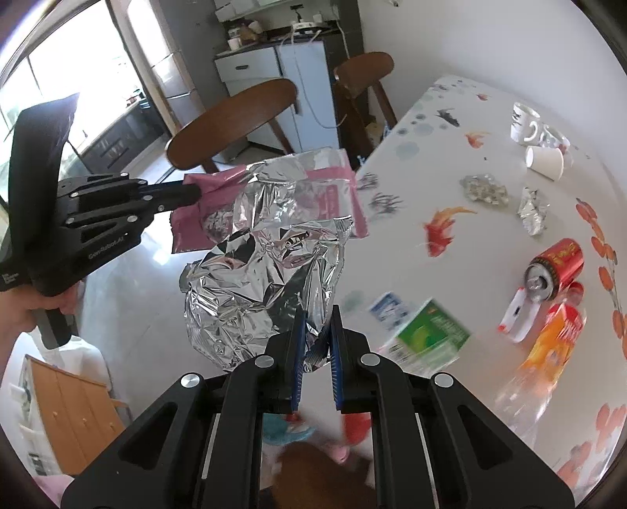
point (379, 54) observed depth = 702 mm.
excess range of point (236, 80) relative to point (403, 123) = 762 mm.
straight-line distance point (267, 251) to point (236, 80) = 1716 mm.
point-to-point distance point (417, 292)–point (207, 303) = 241 mm.
